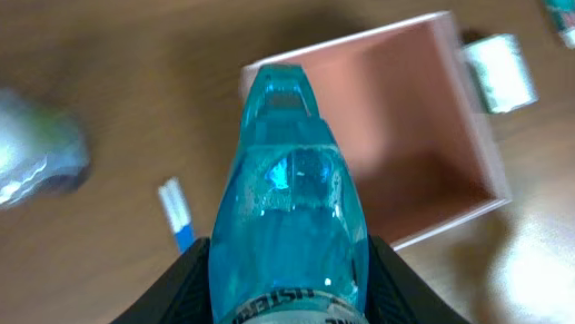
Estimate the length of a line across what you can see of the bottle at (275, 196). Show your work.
Real span ≈ 3.2 cm
Edge pixels: (224, 196), (357, 196)
Span in pixels = 357 − 224 = 133 px
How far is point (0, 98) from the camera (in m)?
0.35
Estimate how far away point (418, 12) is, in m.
0.45
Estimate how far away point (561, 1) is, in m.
0.47
